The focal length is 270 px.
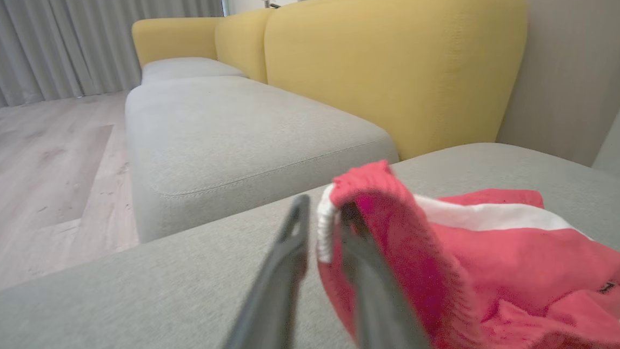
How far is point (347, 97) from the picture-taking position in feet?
2.806

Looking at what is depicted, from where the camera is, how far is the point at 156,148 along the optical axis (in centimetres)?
54.6

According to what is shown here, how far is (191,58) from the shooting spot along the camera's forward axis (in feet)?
7.382

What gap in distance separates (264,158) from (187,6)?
3.281 meters

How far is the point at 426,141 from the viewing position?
0.640m

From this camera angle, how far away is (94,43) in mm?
2680

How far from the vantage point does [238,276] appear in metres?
0.212

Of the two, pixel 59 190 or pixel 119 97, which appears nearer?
pixel 59 190

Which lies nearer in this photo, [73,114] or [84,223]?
[84,223]

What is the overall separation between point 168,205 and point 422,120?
565mm

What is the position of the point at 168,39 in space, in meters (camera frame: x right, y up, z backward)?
(-1.197, 1.141, -2.286)

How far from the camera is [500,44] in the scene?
57.1 centimetres

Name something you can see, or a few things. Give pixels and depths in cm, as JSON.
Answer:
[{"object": "yellow backrest", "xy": [393, 67], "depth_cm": 66.1}, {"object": "plain wall", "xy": [560, 57], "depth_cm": 58.8}]

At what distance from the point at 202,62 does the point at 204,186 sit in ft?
6.160

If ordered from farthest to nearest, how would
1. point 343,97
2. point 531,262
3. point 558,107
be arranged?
point 343,97
point 558,107
point 531,262

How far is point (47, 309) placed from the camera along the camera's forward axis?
19.6 cm

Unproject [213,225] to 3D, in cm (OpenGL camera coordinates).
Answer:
(-10.4, -5.5, -28.8)

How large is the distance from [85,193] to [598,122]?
5.523ft
